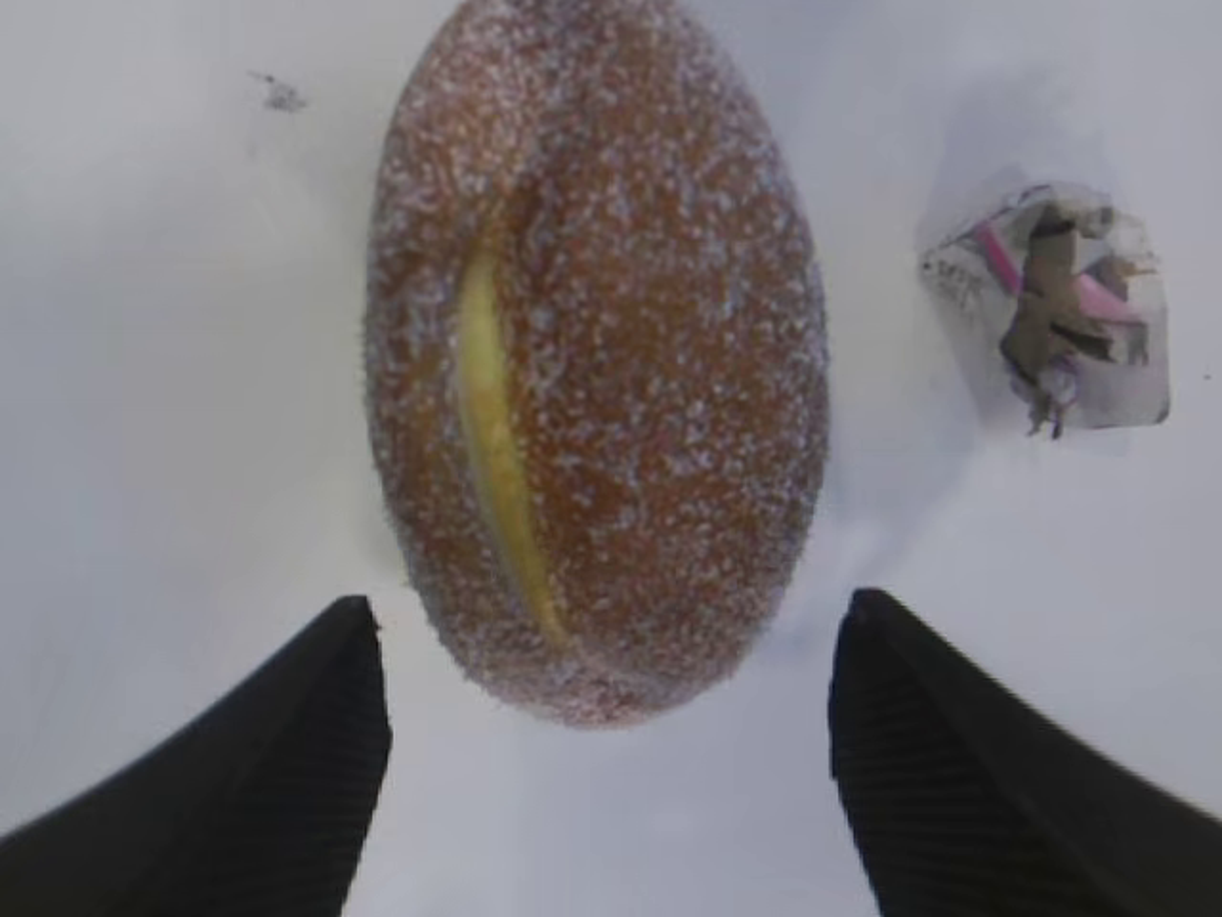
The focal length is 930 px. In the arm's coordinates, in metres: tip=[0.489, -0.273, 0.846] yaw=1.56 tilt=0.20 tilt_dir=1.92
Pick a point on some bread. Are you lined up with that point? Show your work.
Bread: pixel (596, 354)
Going straight down, the gripper lands at: (604, 619)
Gap right in the picture ≈ -0.001 m
Gap up in the picture ≈ 0.037 m
Picture right, in the arm's axes = (cos(yaw), sin(yaw)) = (cos(1.56), sin(1.56)) = (0.011, 1.000)
Picture up, in the arm's axes = (-sin(yaw), cos(yaw)) = (-1.000, 0.011)
Move = gap right × picture right + gap up × picture up = -0.001 × (0.011, 1.000) + 0.037 × (-1.000, 0.011) = (-0.037, -0.001) m
Goal = tip + move = (0.489, -0.273) + (-0.037, -0.001) = (0.452, -0.274) m
Length of the move = √((-0.037)² + (-0.001)²) = 0.037 m
Lined up (within 0.02 m)? 0.037 ≥ 0.02, so no
